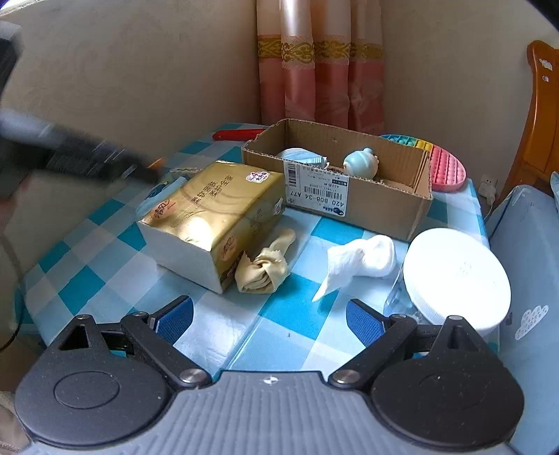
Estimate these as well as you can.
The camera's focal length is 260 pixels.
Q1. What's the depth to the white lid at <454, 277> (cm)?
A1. 15.0

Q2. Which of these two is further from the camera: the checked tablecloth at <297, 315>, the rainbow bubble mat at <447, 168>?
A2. rainbow bubble mat

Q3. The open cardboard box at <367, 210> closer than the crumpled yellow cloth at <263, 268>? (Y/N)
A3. N

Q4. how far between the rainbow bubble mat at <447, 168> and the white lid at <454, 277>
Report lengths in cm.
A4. 34.5

